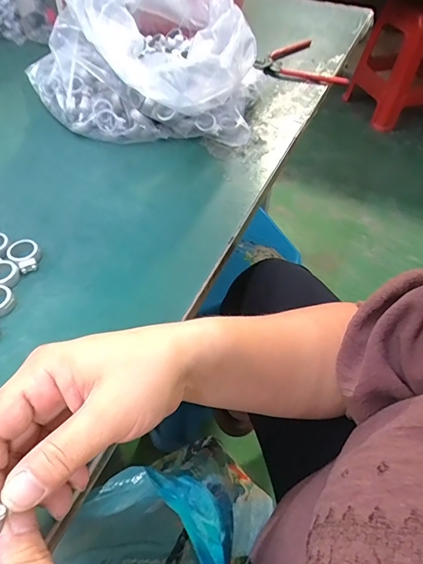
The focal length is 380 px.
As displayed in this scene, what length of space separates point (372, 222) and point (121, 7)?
1233mm

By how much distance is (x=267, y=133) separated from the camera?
1.472 feet

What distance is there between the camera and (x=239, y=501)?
31.20 inches

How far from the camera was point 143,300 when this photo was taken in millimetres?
312

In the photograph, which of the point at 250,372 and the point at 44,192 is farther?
the point at 44,192

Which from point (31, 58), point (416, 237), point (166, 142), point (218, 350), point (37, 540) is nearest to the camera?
point (37, 540)

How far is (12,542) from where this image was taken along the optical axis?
15.8cm

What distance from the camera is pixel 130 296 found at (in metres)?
0.313

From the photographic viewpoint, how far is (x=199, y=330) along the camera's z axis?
22.2 cm

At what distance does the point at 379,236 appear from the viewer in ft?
4.466

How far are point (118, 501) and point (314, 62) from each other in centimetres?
62.3

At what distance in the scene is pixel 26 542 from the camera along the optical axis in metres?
0.161

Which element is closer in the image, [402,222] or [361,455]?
[361,455]

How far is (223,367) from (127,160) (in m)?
0.290

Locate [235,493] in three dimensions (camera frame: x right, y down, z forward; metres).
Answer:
(0.052, 0.450, 0.800)

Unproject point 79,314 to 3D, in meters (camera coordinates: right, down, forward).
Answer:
(-0.104, 0.026, 0.296)

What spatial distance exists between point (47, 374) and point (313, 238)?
1290mm

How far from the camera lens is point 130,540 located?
542mm

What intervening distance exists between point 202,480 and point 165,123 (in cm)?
41.4

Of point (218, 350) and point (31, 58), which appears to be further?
point (31, 58)

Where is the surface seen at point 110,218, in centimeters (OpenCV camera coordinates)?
(-9.8, -6.2, 36.4)

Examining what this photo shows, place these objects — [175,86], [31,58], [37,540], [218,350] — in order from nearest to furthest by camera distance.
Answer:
[37,540] < [218,350] < [175,86] < [31,58]

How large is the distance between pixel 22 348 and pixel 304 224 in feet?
4.102
